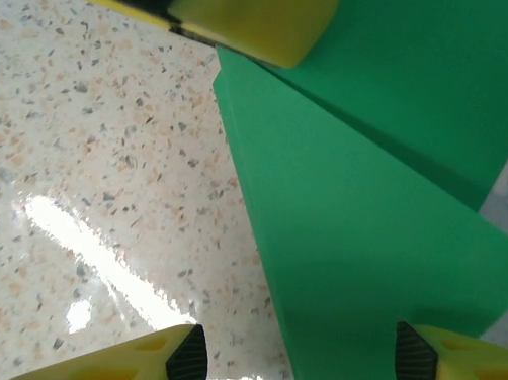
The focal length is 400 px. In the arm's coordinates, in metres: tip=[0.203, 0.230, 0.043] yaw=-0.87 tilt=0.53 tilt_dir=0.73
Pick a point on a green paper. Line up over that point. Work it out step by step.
Green paper: pixel (367, 249)
Where the gripper would land: (303, 318)
Offset right in the image: about 0.019 m
Offset up in the image: about 0.021 m
Image right, in the arm's axes = (cos(yaw), sin(yaw)) = (cos(-0.87), sin(-0.87)) = (0.645, -0.764)
Image up, in the arm's axes = (-sin(yaw), cos(yaw)) = (0.764, 0.645)
Move = offset right * image right + offset up * image up = 0.019 * (0.645, -0.764) + 0.021 * (0.764, 0.645) = (0.028, -0.001) m
Goal = tip + move = (0.203, 0.230) + (0.028, -0.001) = (0.231, 0.229) m
Distance to move = sqrt(0.028^2 + (-0.001)^2) = 0.028 m
Lined up before moving (within 0.02 m)? 0.028 >= 0.02, so no
